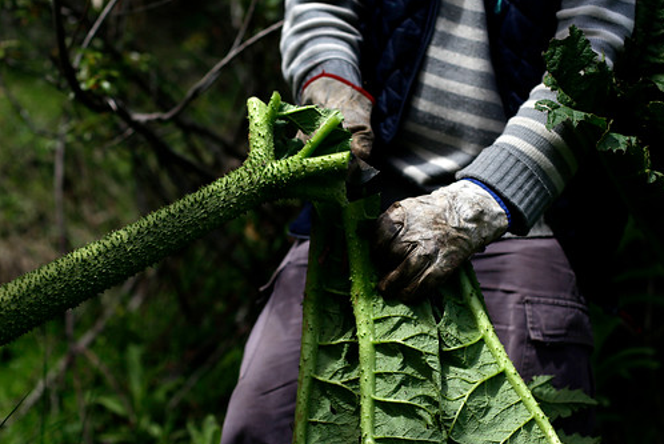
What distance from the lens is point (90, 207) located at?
17.0 ft

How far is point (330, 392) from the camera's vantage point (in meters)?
1.70

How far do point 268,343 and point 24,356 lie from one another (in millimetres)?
2851

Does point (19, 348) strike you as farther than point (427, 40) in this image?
Yes

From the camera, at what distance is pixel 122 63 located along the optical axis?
327 centimetres

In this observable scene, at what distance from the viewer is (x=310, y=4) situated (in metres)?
2.18

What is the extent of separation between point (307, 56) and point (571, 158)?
0.90m

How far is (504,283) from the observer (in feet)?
6.45

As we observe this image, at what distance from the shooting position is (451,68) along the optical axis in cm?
201

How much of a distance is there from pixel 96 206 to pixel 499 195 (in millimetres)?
4224

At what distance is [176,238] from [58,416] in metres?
2.55

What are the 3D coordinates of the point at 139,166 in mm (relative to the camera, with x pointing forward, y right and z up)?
(3961, -1196, 347)

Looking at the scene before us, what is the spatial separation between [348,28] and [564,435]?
1.44 meters

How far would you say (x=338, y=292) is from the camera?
1.75 meters

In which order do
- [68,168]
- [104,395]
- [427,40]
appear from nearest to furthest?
[427,40]
[104,395]
[68,168]

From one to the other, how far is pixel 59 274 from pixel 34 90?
6.42 metres

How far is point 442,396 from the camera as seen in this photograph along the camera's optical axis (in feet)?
5.44

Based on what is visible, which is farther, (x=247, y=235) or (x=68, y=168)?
(x=68, y=168)

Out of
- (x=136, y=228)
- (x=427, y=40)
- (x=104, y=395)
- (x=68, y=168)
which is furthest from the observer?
(x=68, y=168)

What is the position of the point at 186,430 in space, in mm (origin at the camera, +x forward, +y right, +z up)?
(3609, -834, -1188)

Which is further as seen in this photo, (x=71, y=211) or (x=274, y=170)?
(x=71, y=211)

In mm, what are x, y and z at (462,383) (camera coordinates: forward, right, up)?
(1669, 342, -425)

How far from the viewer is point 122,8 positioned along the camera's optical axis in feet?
12.8
